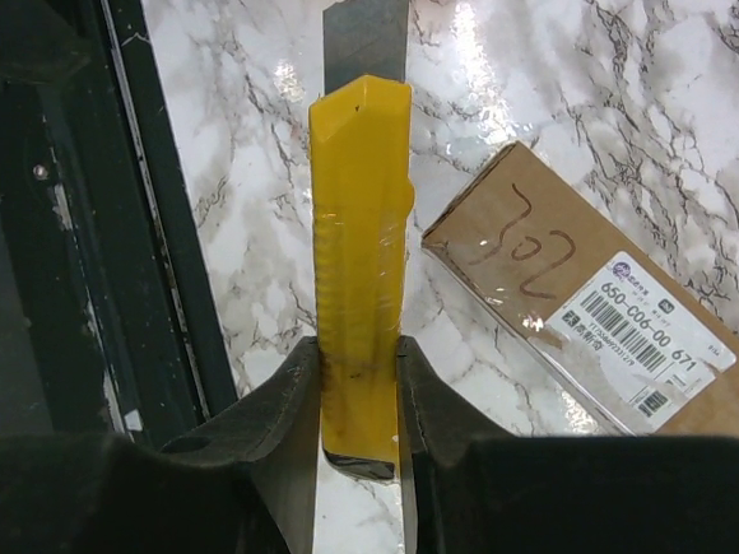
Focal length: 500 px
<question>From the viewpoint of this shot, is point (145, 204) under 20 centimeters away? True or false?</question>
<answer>False</answer>
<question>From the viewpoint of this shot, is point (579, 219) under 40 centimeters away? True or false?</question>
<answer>True</answer>
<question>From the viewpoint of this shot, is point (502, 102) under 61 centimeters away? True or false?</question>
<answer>True</answer>
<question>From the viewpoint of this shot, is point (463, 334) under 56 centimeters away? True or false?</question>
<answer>True</answer>
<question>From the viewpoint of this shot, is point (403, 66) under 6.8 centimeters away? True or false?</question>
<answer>False</answer>
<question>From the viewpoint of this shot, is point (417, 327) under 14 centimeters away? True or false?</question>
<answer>False</answer>
